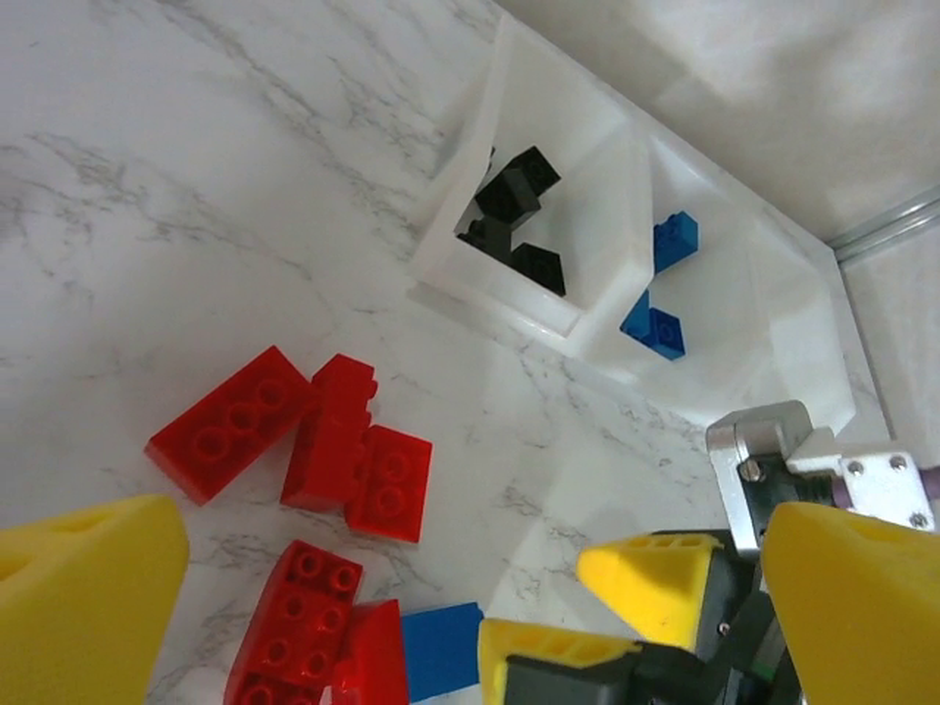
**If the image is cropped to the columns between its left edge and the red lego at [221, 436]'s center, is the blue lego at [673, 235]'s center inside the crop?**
no

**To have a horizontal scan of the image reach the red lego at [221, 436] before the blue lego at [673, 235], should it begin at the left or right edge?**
left

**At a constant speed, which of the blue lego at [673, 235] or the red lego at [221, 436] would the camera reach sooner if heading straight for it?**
the red lego

